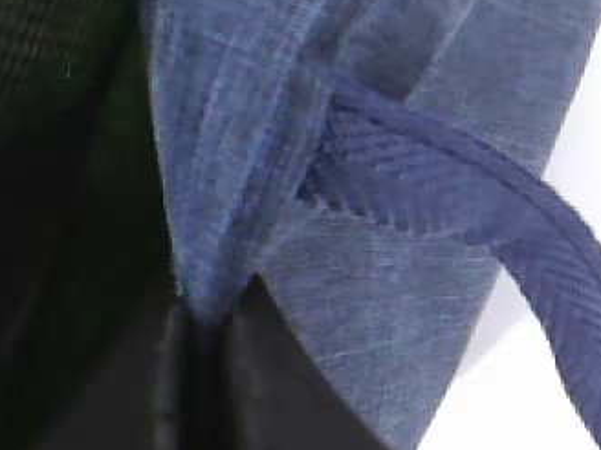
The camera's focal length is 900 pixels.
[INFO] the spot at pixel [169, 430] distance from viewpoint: 3in
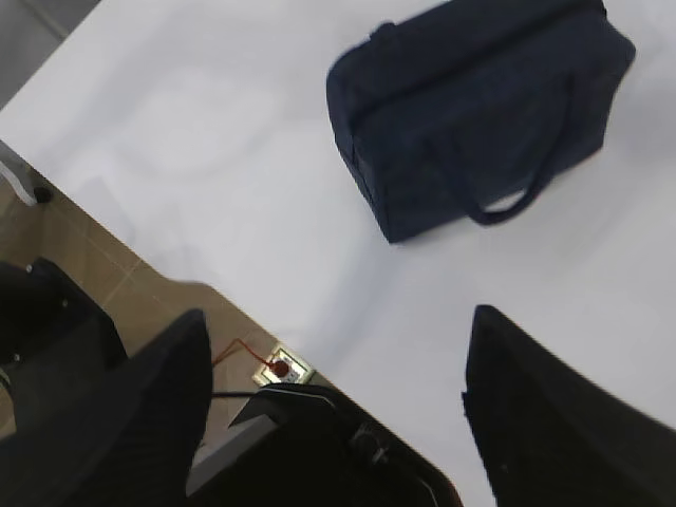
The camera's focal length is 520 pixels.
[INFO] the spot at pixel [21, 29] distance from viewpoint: 53in
